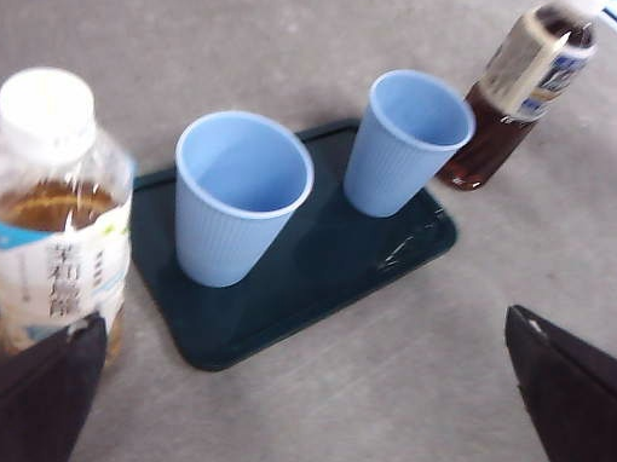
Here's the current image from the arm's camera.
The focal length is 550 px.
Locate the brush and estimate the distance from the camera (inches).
No brush in view, so I can't say.
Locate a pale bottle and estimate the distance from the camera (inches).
(52, 204), 8.1 inches
